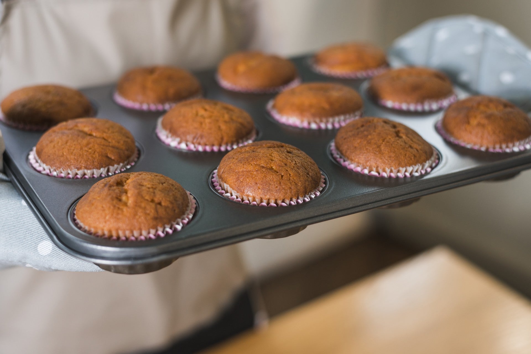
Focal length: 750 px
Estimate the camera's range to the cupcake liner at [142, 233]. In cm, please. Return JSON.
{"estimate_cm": 42.7}
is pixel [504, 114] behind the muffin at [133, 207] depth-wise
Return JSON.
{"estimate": true}
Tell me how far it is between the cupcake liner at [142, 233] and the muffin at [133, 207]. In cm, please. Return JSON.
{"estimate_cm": 1.7}
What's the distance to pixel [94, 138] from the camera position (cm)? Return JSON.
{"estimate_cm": 50.1}
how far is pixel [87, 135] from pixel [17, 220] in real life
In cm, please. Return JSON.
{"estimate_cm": 7.4}
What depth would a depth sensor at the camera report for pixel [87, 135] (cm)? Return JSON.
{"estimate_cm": 50.7}
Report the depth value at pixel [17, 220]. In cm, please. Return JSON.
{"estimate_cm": 47.4}
